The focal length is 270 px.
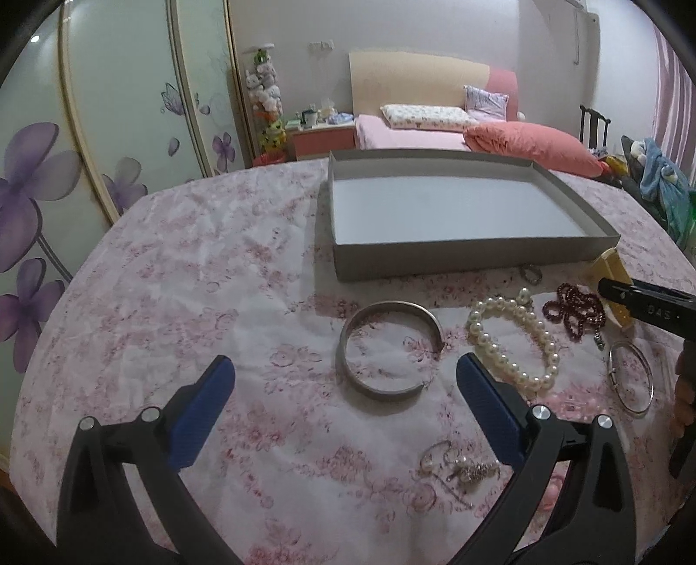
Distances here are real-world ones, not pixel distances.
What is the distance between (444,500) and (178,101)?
5.252ft

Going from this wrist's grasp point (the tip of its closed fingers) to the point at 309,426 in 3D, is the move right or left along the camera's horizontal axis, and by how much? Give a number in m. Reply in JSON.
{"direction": "left", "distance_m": 0.020}

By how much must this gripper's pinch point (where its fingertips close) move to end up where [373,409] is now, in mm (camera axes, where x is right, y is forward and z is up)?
(14, 3, -34)

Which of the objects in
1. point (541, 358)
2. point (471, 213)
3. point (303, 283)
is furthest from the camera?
point (471, 213)

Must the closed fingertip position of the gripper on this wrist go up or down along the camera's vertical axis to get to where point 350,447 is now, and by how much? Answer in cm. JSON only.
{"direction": "down", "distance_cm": 4.9}

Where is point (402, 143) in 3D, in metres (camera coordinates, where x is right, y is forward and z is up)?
(0.302, 1.309, 0.771)

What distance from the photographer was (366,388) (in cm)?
13.8

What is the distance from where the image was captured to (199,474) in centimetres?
10.4

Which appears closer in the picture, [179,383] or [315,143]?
[179,383]

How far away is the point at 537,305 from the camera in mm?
172

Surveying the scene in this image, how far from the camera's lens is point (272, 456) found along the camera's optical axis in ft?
0.380

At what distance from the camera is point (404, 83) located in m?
1.604

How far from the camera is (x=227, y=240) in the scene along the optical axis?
0.829ft

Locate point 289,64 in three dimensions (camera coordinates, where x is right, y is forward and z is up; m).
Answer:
(-0.445, 1.513, 1.687)

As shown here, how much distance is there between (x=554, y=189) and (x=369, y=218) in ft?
0.953

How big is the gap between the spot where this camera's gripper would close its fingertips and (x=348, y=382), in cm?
2.7

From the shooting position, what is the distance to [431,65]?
148.5cm

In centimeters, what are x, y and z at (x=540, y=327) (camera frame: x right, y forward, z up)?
(13.7, 15.2, -3.1)

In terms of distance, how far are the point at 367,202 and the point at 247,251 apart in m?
0.136

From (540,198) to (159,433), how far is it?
1.434 ft

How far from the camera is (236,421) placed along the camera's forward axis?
130 millimetres

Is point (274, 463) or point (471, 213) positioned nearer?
point (274, 463)

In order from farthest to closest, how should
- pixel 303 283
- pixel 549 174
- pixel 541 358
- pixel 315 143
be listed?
pixel 315 143 → pixel 549 174 → pixel 303 283 → pixel 541 358

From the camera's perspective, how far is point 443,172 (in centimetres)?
32.8

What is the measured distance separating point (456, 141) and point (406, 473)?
168.3cm

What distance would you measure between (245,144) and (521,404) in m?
2.286

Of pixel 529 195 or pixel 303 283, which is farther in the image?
pixel 529 195
